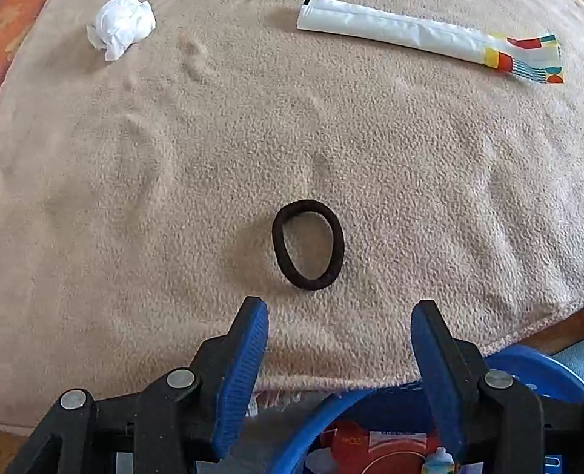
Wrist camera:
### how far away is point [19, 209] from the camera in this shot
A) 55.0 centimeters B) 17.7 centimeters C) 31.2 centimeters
B) 17.7 centimeters

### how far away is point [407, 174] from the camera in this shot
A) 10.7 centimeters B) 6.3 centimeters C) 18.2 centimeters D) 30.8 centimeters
C) 18.2 centimeters

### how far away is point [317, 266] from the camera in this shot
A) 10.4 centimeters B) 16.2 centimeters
B) 16.2 centimeters

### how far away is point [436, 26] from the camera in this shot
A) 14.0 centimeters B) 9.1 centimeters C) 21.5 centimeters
C) 21.5 centimeters

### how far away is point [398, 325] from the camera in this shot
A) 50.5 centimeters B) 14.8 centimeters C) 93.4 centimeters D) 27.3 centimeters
B) 14.8 centimeters

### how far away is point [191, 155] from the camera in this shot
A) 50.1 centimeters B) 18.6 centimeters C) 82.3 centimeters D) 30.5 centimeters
B) 18.6 centimeters

